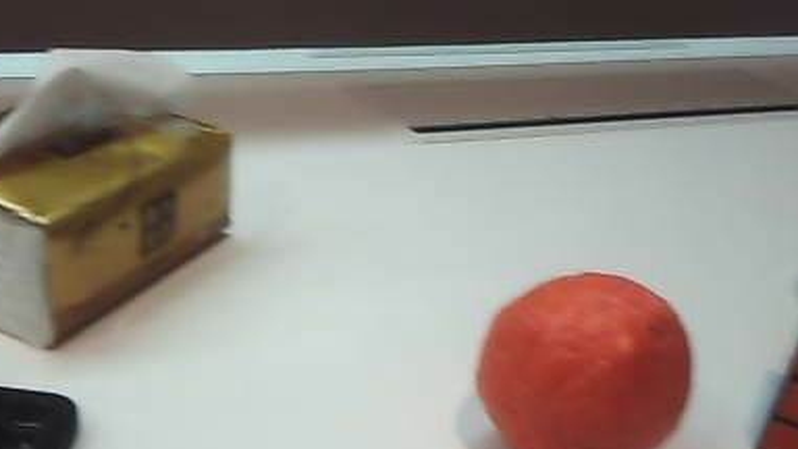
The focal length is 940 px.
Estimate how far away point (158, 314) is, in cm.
41.7
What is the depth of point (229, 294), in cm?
43.9
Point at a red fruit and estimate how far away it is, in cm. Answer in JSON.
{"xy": [584, 375], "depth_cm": 30.9}
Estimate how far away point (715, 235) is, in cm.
54.5
